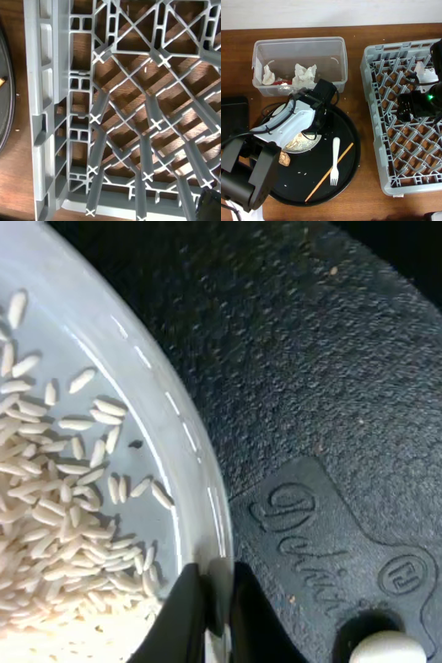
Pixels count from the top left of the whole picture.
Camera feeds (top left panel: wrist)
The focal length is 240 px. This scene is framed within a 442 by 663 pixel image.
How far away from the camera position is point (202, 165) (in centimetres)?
24.9

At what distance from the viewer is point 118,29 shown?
261mm

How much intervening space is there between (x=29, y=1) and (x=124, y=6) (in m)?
0.110

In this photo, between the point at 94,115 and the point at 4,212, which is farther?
the point at 4,212

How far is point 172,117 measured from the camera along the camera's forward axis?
0.954ft

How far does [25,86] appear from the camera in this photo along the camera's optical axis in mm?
305

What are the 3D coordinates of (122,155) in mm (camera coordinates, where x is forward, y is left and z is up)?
(306, -15, -58)

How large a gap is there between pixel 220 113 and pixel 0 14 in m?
0.291

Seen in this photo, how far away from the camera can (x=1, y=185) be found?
36.3 centimetres

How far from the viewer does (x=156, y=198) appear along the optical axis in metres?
0.325

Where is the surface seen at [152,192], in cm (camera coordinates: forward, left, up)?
(33.0, -5.7, -11.3)

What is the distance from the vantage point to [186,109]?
0.926 ft

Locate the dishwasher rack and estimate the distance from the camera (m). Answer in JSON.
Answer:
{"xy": [186, 93], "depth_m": 0.289}

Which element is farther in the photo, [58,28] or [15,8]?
[15,8]

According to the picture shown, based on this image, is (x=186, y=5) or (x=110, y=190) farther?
(x=110, y=190)

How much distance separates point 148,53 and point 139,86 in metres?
0.039

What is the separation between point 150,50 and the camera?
0.851 ft

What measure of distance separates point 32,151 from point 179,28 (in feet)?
0.649
